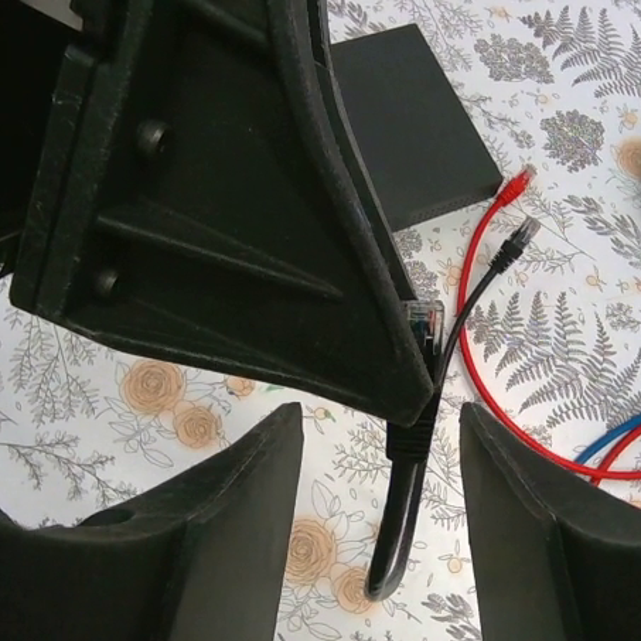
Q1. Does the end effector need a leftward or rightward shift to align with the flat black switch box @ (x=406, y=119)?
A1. Right.

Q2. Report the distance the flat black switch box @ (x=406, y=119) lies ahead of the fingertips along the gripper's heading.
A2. 13 inches.

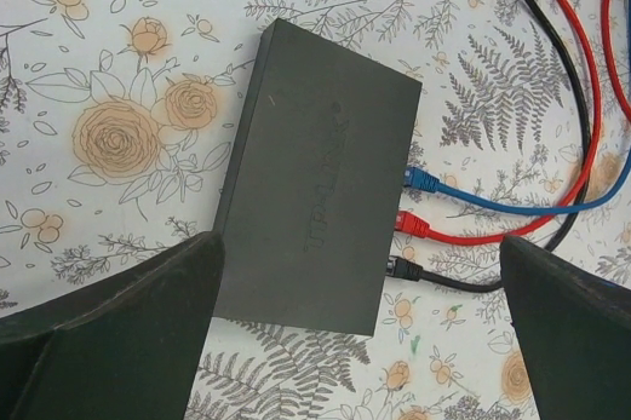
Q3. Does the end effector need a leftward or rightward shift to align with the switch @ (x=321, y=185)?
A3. Left.

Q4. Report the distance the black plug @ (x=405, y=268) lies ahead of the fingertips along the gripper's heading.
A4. 3 inches.

